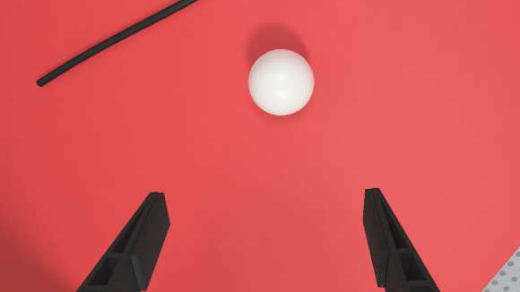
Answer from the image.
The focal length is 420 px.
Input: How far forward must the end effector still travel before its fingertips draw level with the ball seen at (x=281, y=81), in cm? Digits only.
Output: 10.4
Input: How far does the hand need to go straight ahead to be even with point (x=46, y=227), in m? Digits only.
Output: 0.148
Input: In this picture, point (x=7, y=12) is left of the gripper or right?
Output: left
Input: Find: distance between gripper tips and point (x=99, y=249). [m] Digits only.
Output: 0.255
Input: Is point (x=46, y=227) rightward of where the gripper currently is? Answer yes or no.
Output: No.
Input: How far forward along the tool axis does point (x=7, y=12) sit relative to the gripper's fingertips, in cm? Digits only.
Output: 17.6
